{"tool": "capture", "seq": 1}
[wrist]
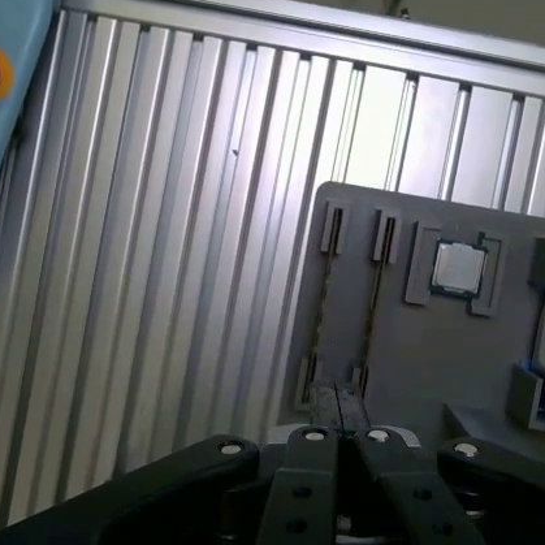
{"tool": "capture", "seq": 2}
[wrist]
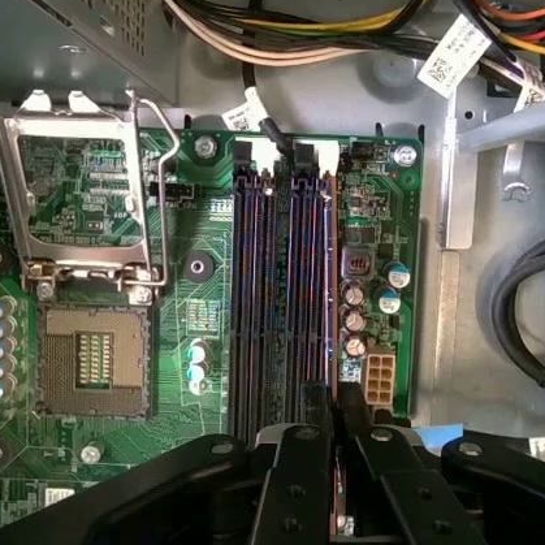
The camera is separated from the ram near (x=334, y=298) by 181 mm.
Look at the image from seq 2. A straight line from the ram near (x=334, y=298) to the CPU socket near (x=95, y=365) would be 93 mm long.
